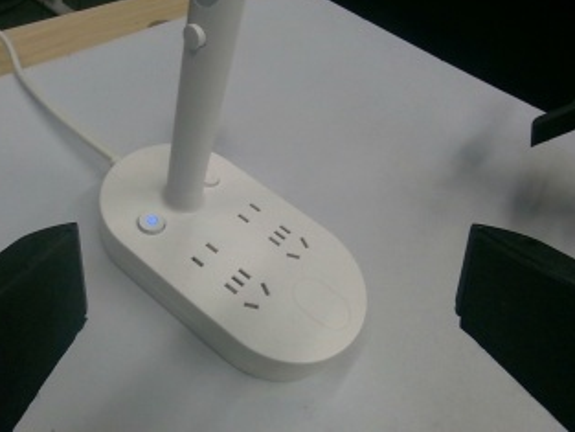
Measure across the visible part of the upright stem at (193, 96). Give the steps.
Physical size ≈ 2.0 cm
Edge pixels: (178, 93), (221, 102)
Size in pixels = √((221 − 178)² + (102 − 93)²) = 44 px
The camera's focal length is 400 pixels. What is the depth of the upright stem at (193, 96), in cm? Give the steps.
Depth = focal length × physical size / size in pixels = 400 × 2.0 / 44 = 18.2 cm
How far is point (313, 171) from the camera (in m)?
0.339
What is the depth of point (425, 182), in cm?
36.2
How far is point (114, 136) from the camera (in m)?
0.314
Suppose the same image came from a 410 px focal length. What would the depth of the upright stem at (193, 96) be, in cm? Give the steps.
Depth = focal length × physical size / size in pixels = 410 × 2.0 / 44 = 18.6 cm
